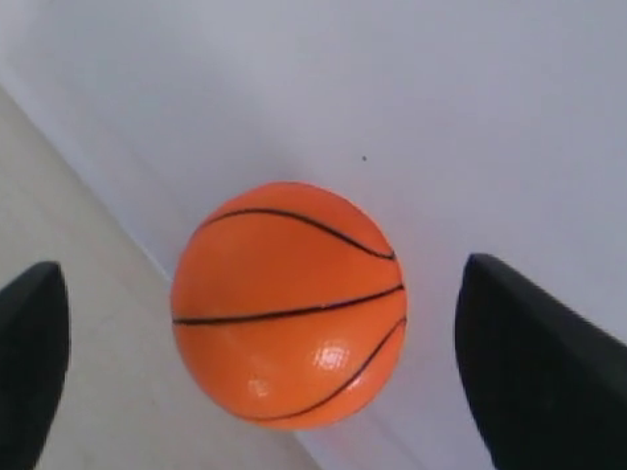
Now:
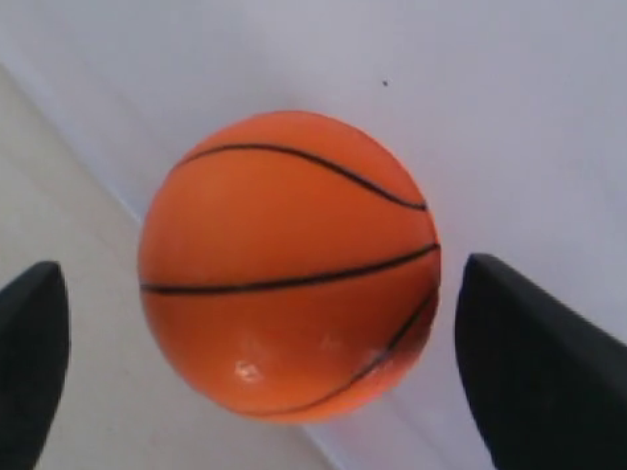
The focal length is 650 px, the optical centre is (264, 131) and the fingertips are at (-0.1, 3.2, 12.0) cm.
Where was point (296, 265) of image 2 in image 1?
[292, 296]
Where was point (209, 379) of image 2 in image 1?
[225, 392]
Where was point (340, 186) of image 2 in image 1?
[326, 240]
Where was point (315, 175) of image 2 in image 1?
[307, 232]
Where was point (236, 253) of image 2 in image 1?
[247, 289]
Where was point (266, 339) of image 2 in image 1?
[271, 358]
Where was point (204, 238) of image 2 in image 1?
[223, 279]
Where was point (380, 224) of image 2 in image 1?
[358, 269]
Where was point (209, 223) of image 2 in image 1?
[227, 267]
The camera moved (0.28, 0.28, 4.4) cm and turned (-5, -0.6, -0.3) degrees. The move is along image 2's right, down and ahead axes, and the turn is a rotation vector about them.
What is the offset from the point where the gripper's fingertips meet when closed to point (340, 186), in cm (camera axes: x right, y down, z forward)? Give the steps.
Match in image 1: (326, 240)
Lens distortion: small
Without the rotation = (326, 240) rotated by (5, 0.6, 0.3) degrees = (332, 183)
Disparity in x = 332 - 340 = -8 px, too small to triangulate
Depth by eye ~ 11.8 cm
Right of the camera = (x - centre x) * depth / focal length = (340 - 264) * 11.8 / 650 = 1.4 cm
Down from the camera = (y - centre y) * depth / focal length = (186 - 131) * 11.8 / 650 = 1.0 cm
From the fingertips = (right, down, depth) - fingertips = (1.4, 1.0, 11.8) - (-0.1, 3.2, 12.0) = (1.5, -2.2, -0.2) cm
Is that point where the fingertips would close? no
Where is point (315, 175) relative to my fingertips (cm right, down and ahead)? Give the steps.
Match in image 1: (307, 232)
Lens distortion: small
Without the rotation = (307, 232) rotated by (5, 0.6, 0.3) degrees = (313, 175)
Disparity in x = 313 - 315 = -2 px, too small to triangulate
Depth by eye ~ 11.9 cm
Right of the camera = (x - centre x) * depth / focal length = (315 - 264) * 11.9 / 650 = 0.9 cm
Down from the camera = (y - centre y) * depth / focal length = (175 - 131) * 11.9 / 650 = 0.8 cm
From the fingertips = (right, down, depth) - fingertips = (0.9, 0.8, 11.9) - (-0.1, 3.2, 12.0) = (1.0, -2.4, -0.1) cm
Is that point where the fingertips would close? no
